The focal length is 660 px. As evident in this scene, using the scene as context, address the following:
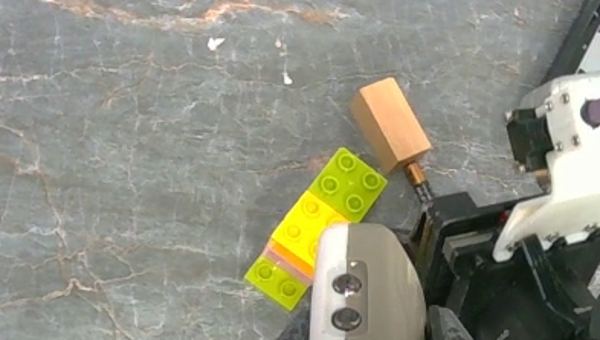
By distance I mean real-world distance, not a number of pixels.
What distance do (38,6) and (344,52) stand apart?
17.7 cm

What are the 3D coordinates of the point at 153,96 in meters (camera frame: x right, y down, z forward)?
(-0.082, -0.041, 0.397)

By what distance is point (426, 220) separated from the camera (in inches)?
11.02

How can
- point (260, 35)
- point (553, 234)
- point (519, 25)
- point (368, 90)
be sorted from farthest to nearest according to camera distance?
point (519, 25)
point (260, 35)
point (368, 90)
point (553, 234)

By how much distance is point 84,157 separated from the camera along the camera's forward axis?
37.8 centimetres

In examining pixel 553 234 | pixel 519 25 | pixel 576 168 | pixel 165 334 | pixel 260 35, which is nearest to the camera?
pixel 576 168

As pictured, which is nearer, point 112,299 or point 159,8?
point 112,299

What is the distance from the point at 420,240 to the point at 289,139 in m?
0.131

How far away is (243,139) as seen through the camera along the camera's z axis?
1.303ft

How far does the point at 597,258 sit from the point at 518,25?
23.6cm

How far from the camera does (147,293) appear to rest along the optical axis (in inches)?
14.08

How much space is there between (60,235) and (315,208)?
135 millimetres

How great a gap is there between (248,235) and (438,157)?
0.132 meters

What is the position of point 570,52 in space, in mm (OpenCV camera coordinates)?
(184, -80, 439)

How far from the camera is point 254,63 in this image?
416 millimetres

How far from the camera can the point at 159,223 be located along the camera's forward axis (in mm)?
372

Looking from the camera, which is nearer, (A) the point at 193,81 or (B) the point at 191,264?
(B) the point at 191,264

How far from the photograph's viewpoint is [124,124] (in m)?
0.388

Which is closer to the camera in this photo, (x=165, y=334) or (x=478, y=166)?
(x=165, y=334)

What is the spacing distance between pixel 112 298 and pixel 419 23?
0.261 meters

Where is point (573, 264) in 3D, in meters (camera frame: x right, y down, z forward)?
(0.120, 0.041, 0.275)

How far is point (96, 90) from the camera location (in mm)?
392

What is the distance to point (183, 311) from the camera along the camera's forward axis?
357 millimetres
